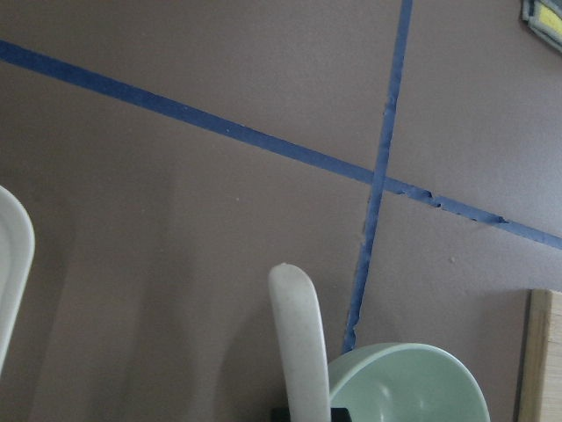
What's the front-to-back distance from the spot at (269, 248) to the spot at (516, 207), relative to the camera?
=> Around 9.7cm deeper.
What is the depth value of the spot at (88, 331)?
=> That's 20.8cm.
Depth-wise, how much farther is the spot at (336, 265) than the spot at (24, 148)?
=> Close to 7.0cm.
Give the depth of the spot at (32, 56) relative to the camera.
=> About 20.6cm.
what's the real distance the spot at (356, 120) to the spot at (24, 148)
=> Straight line: 20.0cm.
